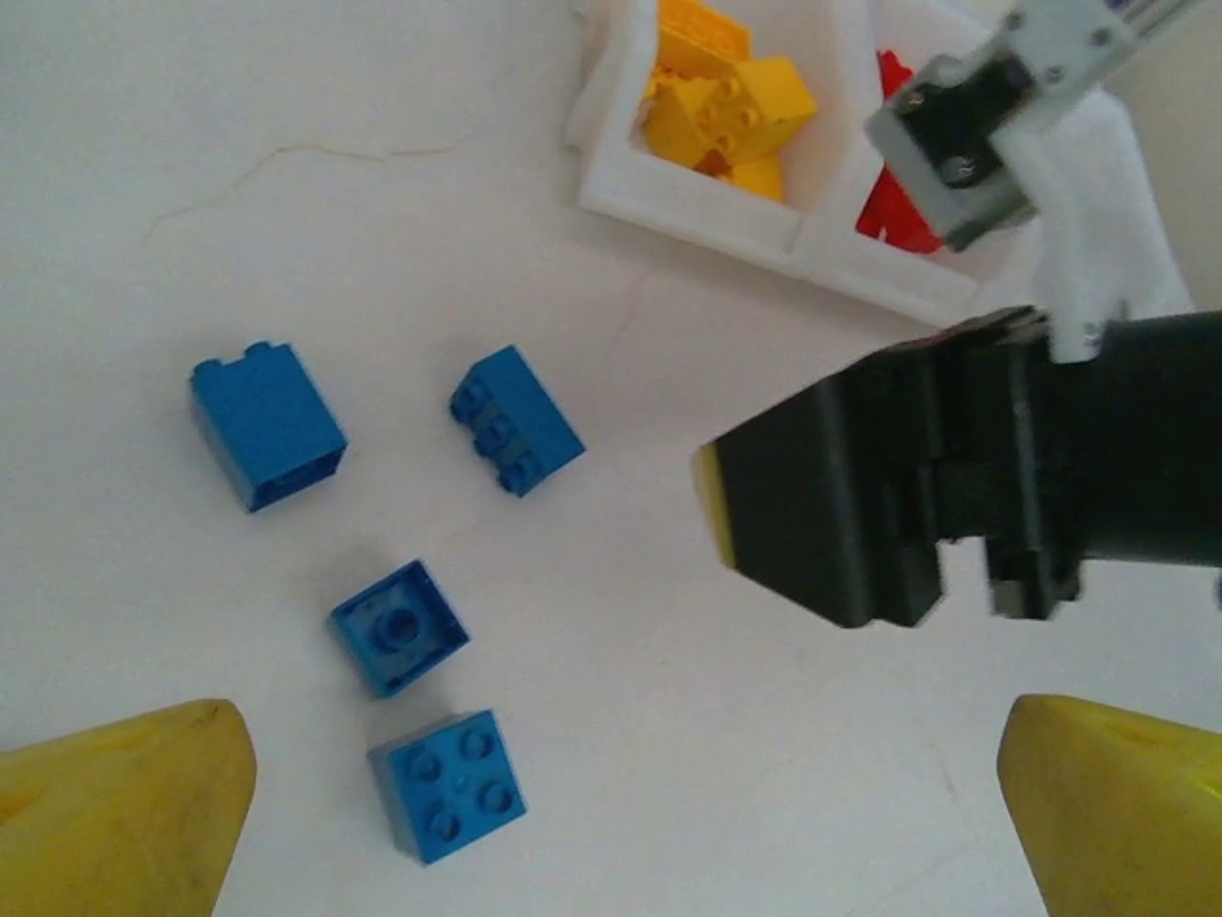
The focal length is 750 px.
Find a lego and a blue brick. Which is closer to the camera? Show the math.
Lego: pixel (447, 784), depth ≈ 20.8 cm
Blue brick: pixel (524, 434), depth ≈ 26.4 cm
Compare the depths: 20.8 < 26.4
Closer to the camera: lego
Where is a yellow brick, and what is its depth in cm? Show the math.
Location: (760, 104)
Edge pixels: (717, 148), (796, 69)
Apparent size = √((796 - 717)² + (148 - 69)²) = 112 px
Physical size ≈ 5.1 cm
Depth = focal length × physical size / apparent size = 750 × 5.1 / 112 = 34.2 cm
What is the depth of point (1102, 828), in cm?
7.5
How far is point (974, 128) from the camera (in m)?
0.16
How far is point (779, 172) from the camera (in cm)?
37.3
